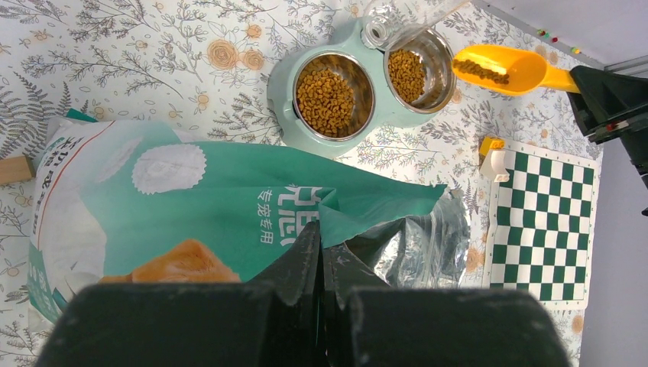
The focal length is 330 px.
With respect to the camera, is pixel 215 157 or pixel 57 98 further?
pixel 57 98

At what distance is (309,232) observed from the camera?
0.413ft

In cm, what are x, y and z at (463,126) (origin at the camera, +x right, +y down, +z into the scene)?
(25.0, -11.0, 59.4)

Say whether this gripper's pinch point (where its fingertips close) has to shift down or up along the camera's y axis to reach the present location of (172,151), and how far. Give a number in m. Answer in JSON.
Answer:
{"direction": "up", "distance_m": 0.042}

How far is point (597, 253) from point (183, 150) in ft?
3.034

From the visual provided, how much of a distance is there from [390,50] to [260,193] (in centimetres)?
37.8

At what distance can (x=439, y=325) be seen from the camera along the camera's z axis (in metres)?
0.031

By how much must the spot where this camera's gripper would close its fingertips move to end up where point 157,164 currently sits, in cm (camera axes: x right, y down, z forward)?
(-10.5, -3.3, 5.9)

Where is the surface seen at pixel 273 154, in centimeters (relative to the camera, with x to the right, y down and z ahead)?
(-3.2, -2.0, 20.1)

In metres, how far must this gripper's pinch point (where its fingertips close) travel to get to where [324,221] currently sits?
0.011

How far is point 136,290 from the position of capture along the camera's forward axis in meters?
0.033

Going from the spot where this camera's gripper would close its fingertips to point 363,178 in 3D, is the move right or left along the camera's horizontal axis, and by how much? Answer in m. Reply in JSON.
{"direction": "right", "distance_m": 0.022}

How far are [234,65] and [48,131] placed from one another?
0.736 feet

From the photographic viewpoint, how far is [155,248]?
7.59 inches

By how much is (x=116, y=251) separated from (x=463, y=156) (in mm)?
555

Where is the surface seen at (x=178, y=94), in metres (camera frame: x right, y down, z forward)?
(-0.186, -0.117, 0.412)

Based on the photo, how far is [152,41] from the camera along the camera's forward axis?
0.400 m

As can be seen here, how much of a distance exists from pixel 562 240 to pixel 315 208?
0.758m

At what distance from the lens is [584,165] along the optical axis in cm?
73.4

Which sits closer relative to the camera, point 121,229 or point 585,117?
point 121,229

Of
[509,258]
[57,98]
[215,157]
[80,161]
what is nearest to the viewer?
[215,157]

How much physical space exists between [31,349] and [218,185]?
14.04 inches

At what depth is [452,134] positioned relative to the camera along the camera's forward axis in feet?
1.919

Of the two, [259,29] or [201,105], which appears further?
[259,29]

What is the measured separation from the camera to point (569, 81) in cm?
41.6

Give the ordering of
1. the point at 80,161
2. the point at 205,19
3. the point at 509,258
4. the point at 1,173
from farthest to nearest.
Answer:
the point at 509,258 > the point at 205,19 > the point at 1,173 > the point at 80,161

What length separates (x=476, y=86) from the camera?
23.88 inches
